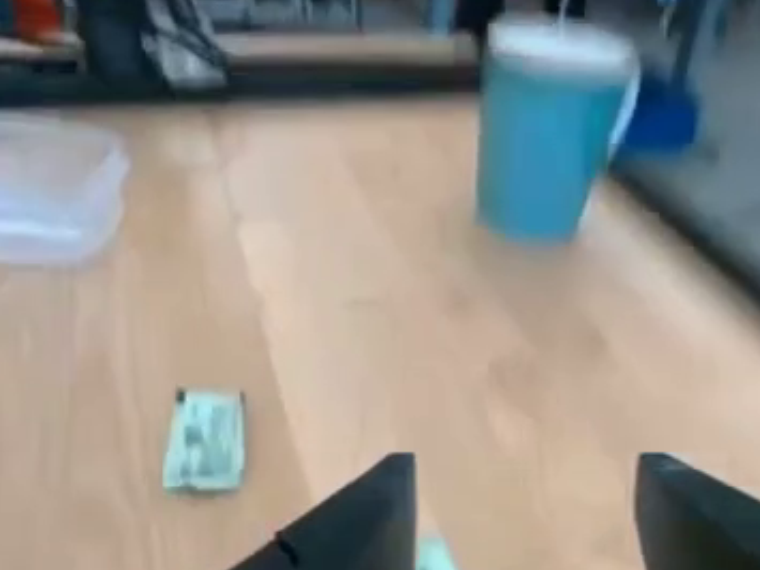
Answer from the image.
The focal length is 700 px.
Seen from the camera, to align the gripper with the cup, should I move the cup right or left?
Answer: left
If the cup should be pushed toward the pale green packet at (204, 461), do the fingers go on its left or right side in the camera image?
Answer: right
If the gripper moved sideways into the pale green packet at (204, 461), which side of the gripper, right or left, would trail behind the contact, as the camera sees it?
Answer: right
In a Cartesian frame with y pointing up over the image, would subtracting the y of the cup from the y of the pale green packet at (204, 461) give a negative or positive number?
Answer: negative
